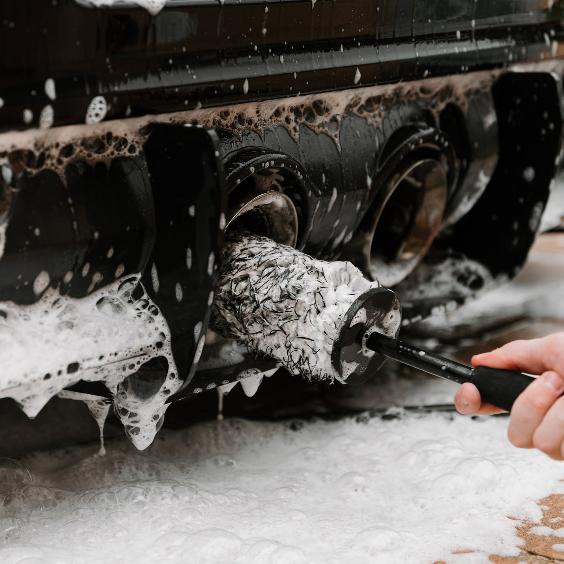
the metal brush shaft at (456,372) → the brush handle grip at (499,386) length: 3.3 centimetres
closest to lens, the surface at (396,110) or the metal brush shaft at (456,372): the metal brush shaft at (456,372)
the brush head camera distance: 75.5 centimetres
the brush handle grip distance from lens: 68.5 centimetres
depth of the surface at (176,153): 73.6 centimetres
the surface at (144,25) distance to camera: 71.9 centimetres
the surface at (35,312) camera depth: 71.9 centimetres
